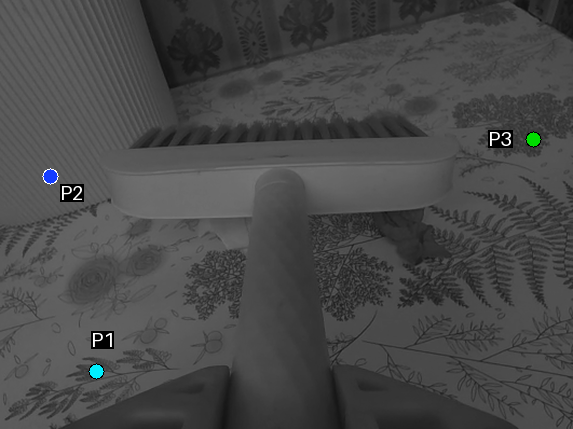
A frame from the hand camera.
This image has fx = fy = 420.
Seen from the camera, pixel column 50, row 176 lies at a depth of 344 millimeters.
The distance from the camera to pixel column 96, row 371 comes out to 265 millimeters.
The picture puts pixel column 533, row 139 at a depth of 343 millimeters.
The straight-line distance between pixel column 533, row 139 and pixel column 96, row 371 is 369 millimeters.
